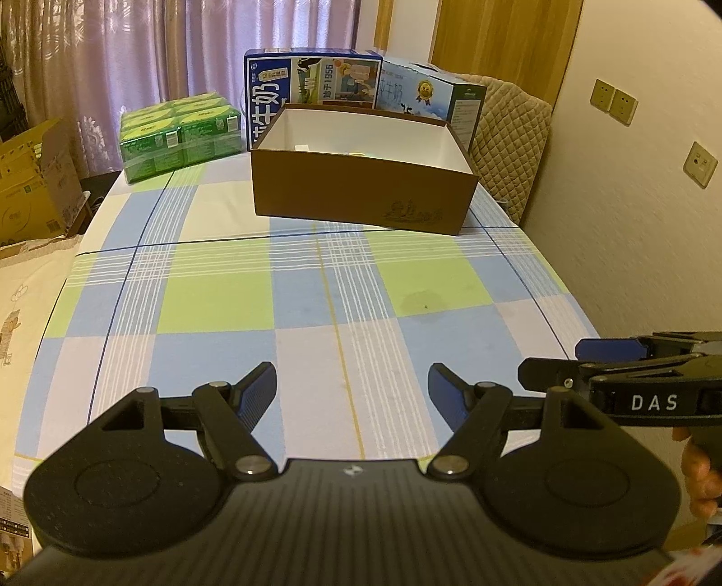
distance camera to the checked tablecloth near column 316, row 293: 42.6 centimetres
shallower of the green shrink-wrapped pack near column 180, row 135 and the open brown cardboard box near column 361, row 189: the open brown cardboard box
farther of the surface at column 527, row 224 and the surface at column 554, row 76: the surface at column 527, row 224
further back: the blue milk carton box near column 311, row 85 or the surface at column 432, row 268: the blue milk carton box near column 311, row 85
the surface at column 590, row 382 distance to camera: 12.2 centimetres
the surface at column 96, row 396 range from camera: 28.0 centimetres
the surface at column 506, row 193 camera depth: 100.1 centimetres
